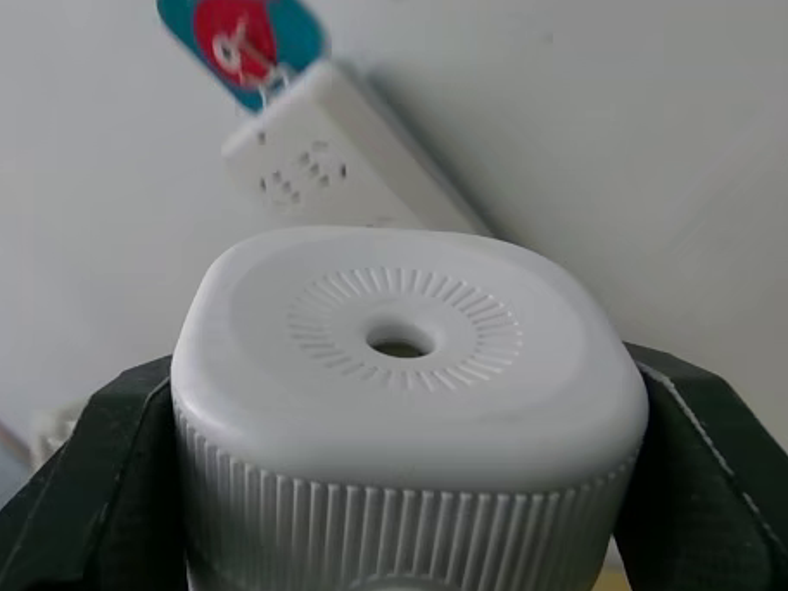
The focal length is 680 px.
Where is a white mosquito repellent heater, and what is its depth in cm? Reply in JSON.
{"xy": [410, 408], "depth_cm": 7.1}
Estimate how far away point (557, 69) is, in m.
0.231
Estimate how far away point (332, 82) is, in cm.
25.1
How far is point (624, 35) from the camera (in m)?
0.210
